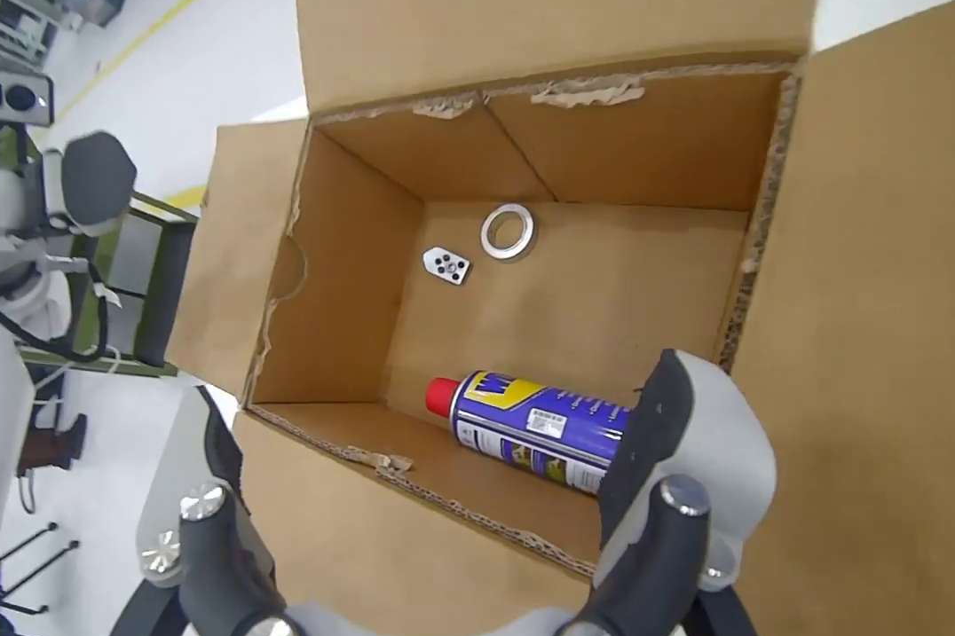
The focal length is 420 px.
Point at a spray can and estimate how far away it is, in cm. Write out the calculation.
Pixel: (557, 435)
Edge pixels: (507, 462), (535, 382)
Size in pixels = sqrt((535 - 507)**2 + (462 - 382)**2) = 85 px
True size ~ 6.1 cm
Distance from the camera = focal length * true size / size in pixels = 420 * 6.1 / 85 = 30.1 cm
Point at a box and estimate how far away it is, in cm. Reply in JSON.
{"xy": [613, 76], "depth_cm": 19.3}
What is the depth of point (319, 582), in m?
0.26
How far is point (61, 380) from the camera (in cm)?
245.8
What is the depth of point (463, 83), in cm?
23.3
